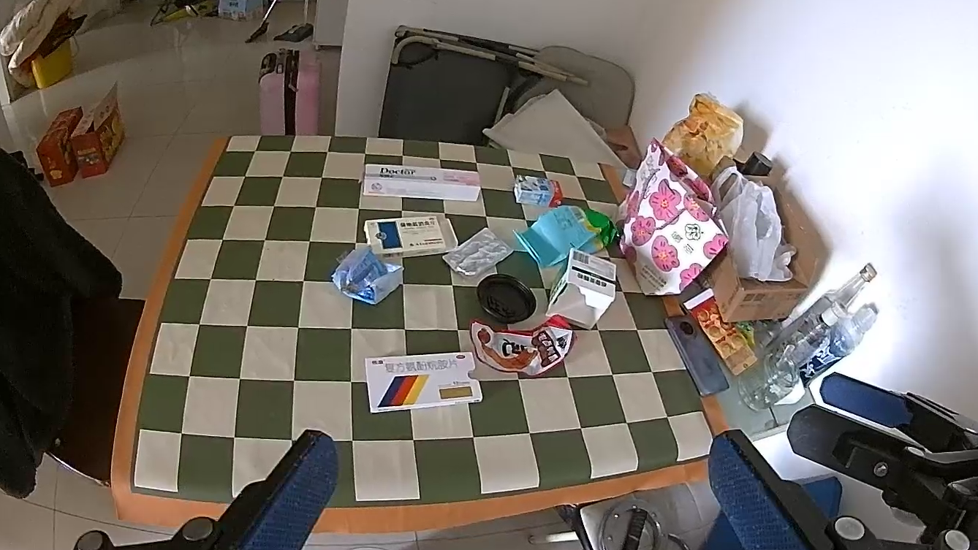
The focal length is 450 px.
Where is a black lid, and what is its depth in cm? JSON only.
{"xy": [506, 297], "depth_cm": 69.6}
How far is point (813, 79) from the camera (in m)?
0.722
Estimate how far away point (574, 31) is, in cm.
131.0
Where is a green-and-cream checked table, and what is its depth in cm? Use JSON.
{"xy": [240, 359], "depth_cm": 50.5}
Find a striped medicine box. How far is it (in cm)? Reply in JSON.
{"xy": [423, 383], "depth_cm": 57.8}
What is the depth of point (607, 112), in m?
1.420
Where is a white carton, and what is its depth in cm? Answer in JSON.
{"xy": [583, 288], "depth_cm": 64.5}
